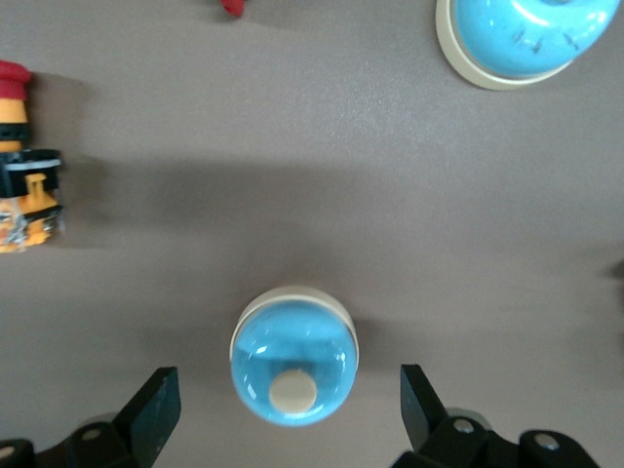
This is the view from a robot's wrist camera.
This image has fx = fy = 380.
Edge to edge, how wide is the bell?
59 mm
